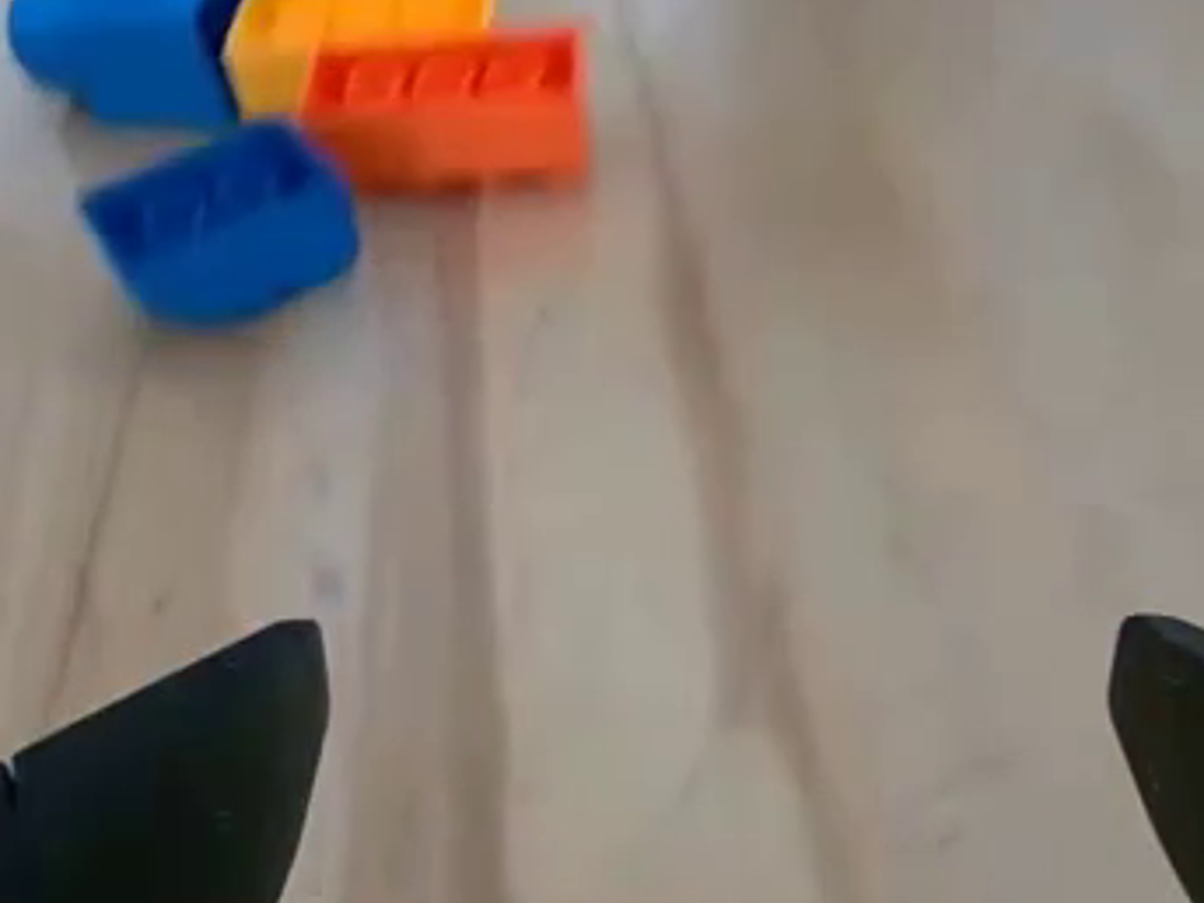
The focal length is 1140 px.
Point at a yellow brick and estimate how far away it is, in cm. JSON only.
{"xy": [397, 5], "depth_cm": 28.0}
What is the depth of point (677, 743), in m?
0.174
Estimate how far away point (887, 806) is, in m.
0.165
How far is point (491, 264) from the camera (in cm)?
24.8
